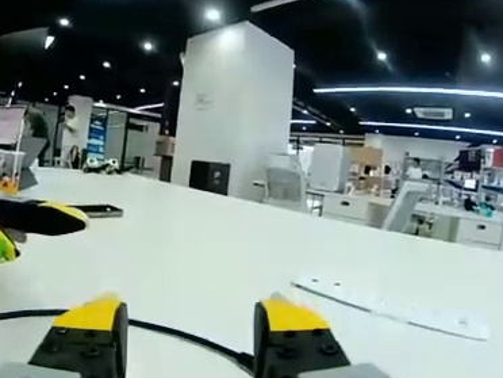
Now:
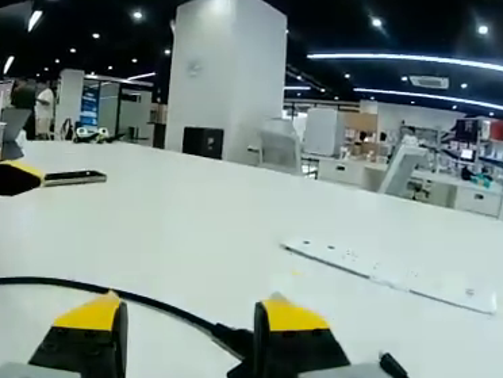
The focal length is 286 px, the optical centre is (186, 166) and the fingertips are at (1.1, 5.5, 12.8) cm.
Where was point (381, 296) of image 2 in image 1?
[383, 327]
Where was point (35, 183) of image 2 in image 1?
[80, 226]
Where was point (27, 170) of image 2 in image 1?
[72, 213]
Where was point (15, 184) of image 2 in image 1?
[59, 226]
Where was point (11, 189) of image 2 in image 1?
[54, 229]
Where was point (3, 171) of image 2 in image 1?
[47, 213]
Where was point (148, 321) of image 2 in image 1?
[163, 347]
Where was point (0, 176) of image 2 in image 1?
[43, 217]
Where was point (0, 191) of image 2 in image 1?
[41, 231]
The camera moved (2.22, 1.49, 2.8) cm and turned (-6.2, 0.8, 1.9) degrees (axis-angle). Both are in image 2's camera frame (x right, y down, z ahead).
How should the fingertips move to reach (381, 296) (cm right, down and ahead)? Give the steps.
Same point in image 1: (383, 327)
Lens distortion: too large to triangulate
Depth ≈ 21.0 cm
Right of the camera ≈ 19.2 cm
Down from the camera ≈ 12.7 cm
Offset = (right, down, depth) − fingertips = (19.2, 12.7, 21.0) − (1.1, 5.5, 12.8) = (18.1, 7.2, 8.2) cm
Between the fingers? no
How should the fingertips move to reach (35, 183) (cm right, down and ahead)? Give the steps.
Same point in image 1: (80, 226)
Lens distortion: too large to triangulate
Depth ≈ 19.4 cm
Right of the camera ≈ -11.3 cm
Down from the camera ≈ 1.3 cm
Offset = (right, down, depth) − fingertips = (-11.3, 1.3, 19.4) − (1.1, 5.5, 12.8) = (-12.4, -4.2, 6.6) cm
Between the fingers? no
